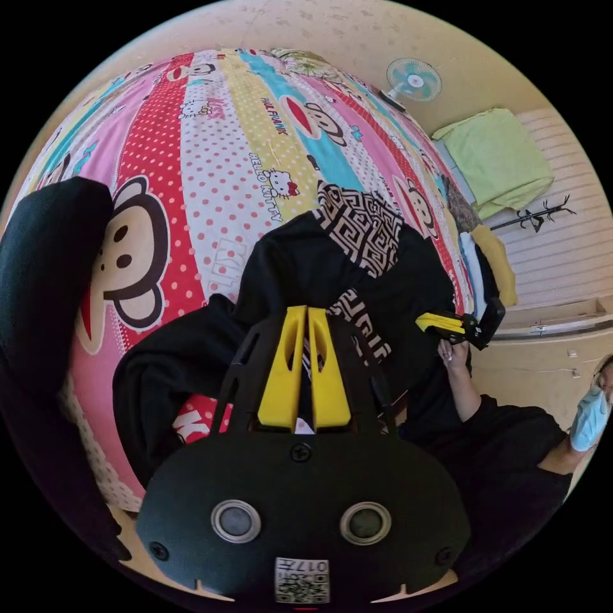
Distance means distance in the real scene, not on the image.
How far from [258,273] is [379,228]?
24.0cm

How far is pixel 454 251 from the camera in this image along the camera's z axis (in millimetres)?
500

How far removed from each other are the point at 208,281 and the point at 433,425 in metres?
0.669

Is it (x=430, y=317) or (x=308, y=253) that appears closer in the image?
(x=308, y=253)

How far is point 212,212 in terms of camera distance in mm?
179

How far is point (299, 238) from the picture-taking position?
210mm

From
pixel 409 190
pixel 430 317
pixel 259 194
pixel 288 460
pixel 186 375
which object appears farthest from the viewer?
pixel 409 190

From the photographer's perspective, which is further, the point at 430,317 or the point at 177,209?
the point at 430,317

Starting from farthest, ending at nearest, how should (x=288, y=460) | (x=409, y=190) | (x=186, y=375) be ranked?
(x=409, y=190) → (x=186, y=375) → (x=288, y=460)

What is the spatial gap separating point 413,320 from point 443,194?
71.2 centimetres

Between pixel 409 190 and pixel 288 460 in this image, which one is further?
pixel 409 190

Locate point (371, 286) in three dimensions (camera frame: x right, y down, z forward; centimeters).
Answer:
(9.1, -3.8, 24.6)

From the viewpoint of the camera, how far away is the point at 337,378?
0.076 metres

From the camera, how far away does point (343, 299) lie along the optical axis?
22.0 centimetres

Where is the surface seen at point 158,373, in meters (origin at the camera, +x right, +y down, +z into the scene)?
(-0.143, 0.058, 0.130)

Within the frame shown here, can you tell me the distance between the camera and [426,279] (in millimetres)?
320

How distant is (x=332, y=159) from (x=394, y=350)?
381 mm

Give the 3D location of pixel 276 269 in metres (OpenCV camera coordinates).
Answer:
(-0.033, -0.046, 0.187)

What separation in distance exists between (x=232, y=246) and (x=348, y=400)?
19.3 centimetres

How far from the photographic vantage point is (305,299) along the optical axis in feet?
0.671

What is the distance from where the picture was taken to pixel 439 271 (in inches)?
13.42

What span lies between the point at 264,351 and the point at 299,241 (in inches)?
6.44

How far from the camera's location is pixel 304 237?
21.2 cm
